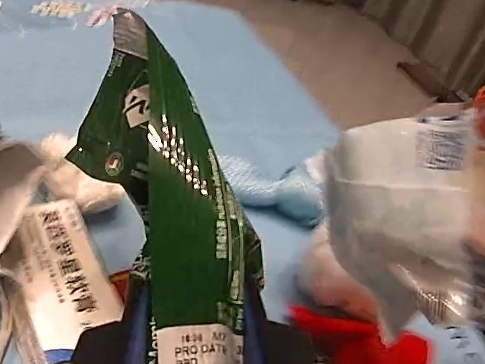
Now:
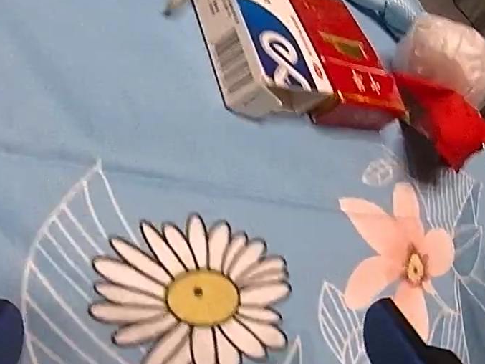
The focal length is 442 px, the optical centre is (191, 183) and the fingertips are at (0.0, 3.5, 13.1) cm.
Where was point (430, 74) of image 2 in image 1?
[343, 302]
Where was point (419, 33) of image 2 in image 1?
[320, 254]
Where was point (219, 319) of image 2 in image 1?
out of view
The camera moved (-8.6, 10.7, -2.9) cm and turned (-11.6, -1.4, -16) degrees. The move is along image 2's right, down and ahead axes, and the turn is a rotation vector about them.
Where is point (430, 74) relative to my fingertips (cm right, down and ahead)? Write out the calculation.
Same point in image 1: (343, 302)
Lens distortion: too large to triangulate
Estimated depth ≈ 24.2 cm
Right of the camera ≈ 15.1 cm
Down from the camera ≈ -6.8 cm
From the fingertips = (right, down, depth) − fingertips = (15.1, -6.8, 24.2) − (0.0, 3.5, 13.1) = (15.1, -10.3, 11.1) cm
Between the fingers? no
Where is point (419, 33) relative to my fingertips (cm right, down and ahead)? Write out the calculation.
Same point in image 1: (320, 254)
Lens distortion: too large to triangulate
Estimated depth ≈ 24.0 cm
Right of the camera ≈ 14.4 cm
Down from the camera ≈ -9.4 cm
From the fingertips = (right, down, depth) − fingertips = (14.4, -9.4, 24.0) − (0.0, 3.5, 13.1) = (14.4, -12.9, 10.9) cm
Between the fingers? no
